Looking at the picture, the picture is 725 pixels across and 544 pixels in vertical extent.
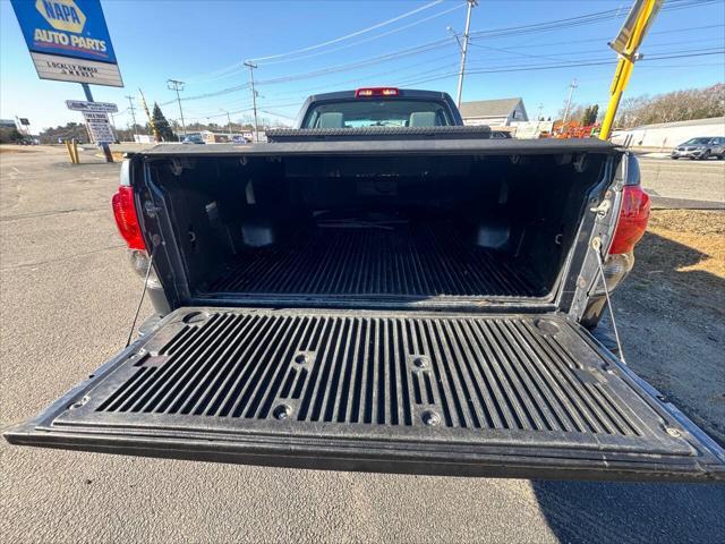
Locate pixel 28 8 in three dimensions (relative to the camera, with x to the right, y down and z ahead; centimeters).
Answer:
(-1461, -1153, 1402)

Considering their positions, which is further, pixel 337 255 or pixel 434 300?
pixel 337 255

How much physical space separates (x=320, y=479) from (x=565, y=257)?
6.34ft

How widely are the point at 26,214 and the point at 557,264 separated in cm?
1151

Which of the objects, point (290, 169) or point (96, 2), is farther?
point (96, 2)

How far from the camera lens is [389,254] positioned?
3.22 m

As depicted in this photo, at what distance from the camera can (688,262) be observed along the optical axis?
178 inches

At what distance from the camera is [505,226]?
309 cm

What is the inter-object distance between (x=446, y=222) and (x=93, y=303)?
4.41m

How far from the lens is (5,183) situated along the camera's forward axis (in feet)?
44.8

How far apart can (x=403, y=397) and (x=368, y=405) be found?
158 millimetres

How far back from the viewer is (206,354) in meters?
1.67

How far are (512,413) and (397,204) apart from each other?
3.49 metres

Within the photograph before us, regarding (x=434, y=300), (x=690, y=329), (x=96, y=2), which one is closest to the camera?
(x=434, y=300)

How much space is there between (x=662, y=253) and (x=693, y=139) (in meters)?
30.6

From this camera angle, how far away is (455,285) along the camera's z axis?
97.7 inches

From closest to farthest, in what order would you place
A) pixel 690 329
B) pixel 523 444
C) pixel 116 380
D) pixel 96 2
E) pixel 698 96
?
1. pixel 523 444
2. pixel 116 380
3. pixel 690 329
4. pixel 96 2
5. pixel 698 96

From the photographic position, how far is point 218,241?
256 centimetres

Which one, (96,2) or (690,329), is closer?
(690,329)

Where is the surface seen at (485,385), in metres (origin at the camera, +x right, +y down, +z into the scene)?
(0.56, 0.52, 1.46)

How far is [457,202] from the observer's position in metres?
4.05

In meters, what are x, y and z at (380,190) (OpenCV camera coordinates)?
(0.23, -1.07, 4.21)

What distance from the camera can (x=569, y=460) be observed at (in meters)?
1.09
